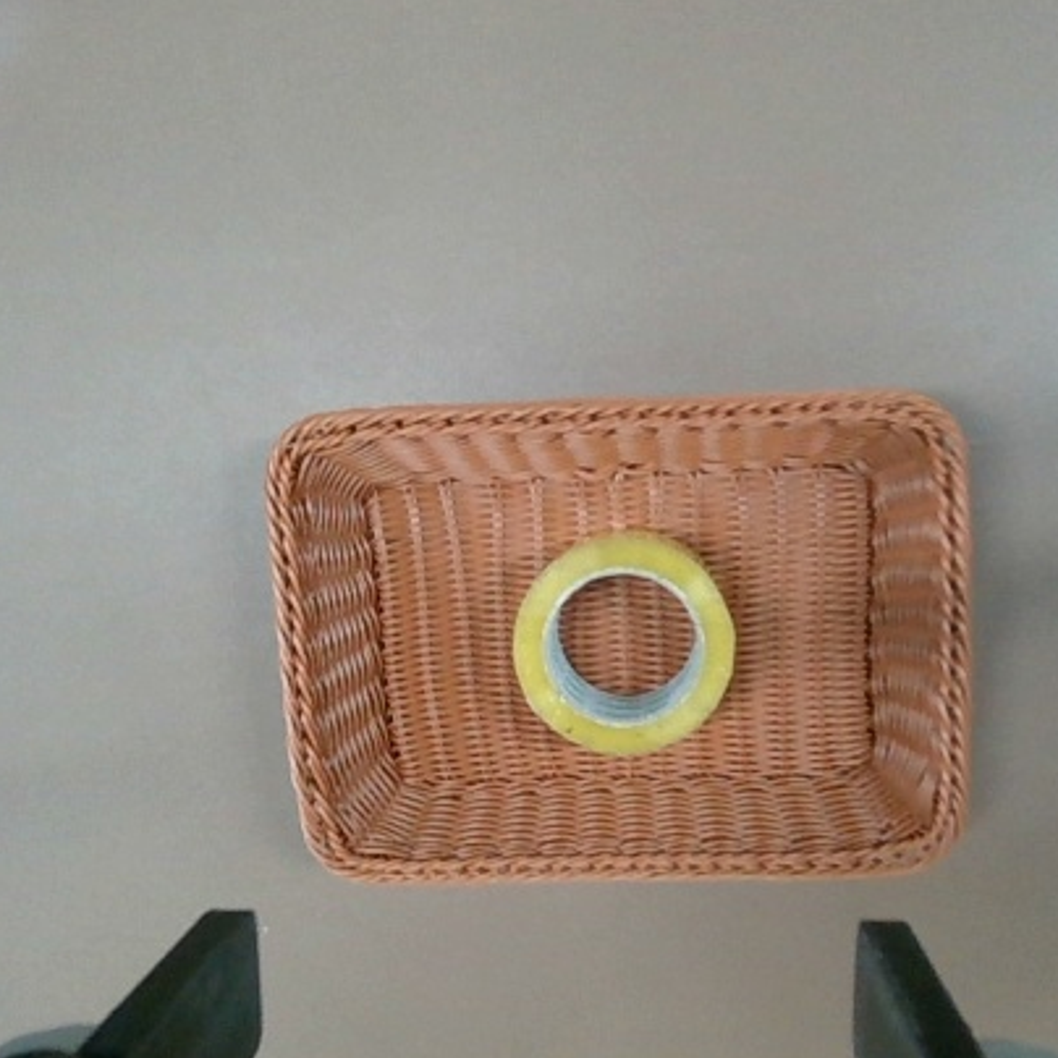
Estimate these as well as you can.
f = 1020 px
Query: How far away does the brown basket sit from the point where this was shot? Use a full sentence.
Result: Along the camera's viewing axis, the brown basket is 56.1 centimetres out.
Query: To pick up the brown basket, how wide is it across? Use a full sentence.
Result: From the image, the width of the brown basket is estimated at 24.3 centimetres.
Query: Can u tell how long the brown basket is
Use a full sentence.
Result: Taking its longest dimension, the brown basket measures about 34.6 centimetres.
